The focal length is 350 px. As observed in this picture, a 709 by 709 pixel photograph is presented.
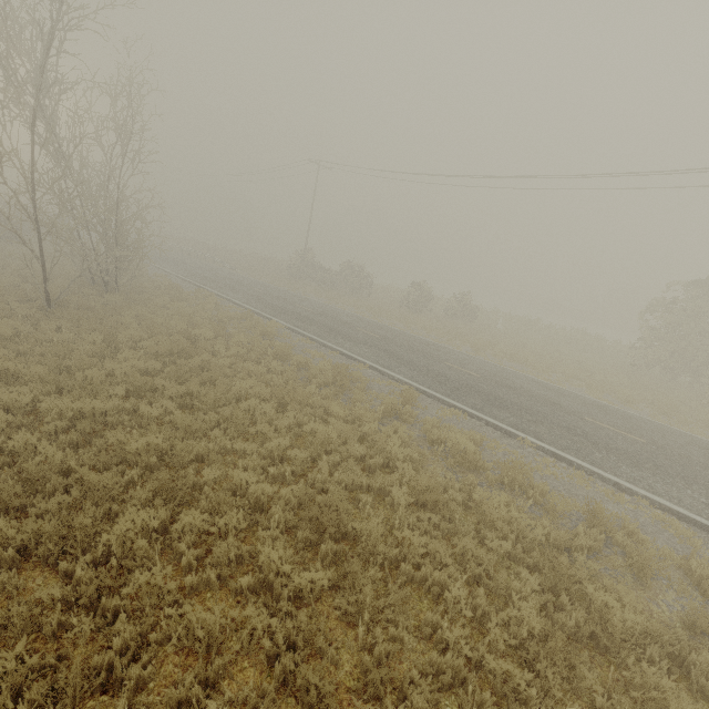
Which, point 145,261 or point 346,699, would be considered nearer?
point 346,699

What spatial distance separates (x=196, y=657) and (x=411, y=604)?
9.48 ft

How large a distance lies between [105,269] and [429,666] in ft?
67.6

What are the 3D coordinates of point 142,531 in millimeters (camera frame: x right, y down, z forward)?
(-3224, 2685, 5387)

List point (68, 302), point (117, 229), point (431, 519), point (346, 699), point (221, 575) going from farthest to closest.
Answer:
point (117, 229) > point (68, 302) > point (431, 519) > point (221, 575) > point (346, 699)

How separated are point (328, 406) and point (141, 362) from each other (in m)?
5.52

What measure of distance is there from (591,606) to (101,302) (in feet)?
66.2

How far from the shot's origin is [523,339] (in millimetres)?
26328

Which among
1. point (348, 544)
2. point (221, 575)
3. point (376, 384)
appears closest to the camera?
point (221, 575)

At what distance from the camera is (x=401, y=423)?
961cm

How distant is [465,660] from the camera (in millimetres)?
4398

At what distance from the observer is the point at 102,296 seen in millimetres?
17922

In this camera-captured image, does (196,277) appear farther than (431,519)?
Yes

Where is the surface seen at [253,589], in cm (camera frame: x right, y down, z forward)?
(-141, 328, 494)

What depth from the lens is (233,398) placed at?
9906 mm

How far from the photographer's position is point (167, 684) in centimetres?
383

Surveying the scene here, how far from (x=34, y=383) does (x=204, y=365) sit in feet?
13.6

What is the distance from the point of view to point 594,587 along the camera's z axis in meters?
5.39

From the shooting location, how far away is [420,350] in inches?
699

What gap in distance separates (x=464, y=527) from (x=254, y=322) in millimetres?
13555

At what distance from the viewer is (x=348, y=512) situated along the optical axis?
20.1 ft

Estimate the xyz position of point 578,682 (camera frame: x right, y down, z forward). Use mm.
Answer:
(2573, 3768, 4066)

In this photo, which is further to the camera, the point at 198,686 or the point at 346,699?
the point at 346,699
